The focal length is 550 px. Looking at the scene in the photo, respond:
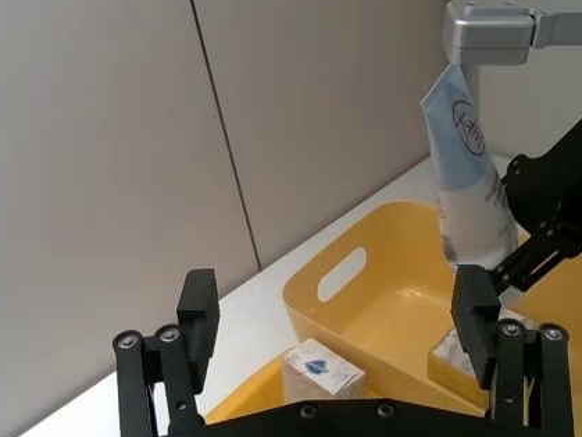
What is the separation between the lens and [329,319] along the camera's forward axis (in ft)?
1.891

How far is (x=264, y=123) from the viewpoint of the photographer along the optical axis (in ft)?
2.137

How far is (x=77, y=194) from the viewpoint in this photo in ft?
1.692

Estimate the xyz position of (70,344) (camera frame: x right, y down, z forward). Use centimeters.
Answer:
(-22.3, 12.7, 56.1)

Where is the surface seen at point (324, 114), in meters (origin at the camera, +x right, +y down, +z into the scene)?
(0.044, -0.136, 0.717)

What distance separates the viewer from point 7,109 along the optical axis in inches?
17.73

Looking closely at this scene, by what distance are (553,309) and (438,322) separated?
0.123 metres

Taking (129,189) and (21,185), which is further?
(129,189)

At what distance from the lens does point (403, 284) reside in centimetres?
64.2

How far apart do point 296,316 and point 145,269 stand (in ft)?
0.674

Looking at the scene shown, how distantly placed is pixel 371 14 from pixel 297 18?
0.439 ft

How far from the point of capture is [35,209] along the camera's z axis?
0.493m

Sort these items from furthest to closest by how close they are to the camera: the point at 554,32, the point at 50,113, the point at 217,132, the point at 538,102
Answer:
the point at 538,102, the point at 217,132, the point at 50,113, the point at 554,32

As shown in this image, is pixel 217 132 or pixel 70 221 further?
pixel 217 132

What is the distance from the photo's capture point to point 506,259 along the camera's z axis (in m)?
0.382

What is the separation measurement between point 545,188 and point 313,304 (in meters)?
0.261

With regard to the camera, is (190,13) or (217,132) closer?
(190,13)

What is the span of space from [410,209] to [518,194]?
22.0 cm

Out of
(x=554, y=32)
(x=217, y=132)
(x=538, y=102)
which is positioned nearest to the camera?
(x=554, y=32)

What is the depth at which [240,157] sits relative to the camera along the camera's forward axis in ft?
2.117

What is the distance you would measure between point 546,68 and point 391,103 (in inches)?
8.93

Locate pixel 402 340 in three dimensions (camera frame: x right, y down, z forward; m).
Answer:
(0.121, 0.132, 0.590)

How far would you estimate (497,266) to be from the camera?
0.386 metres
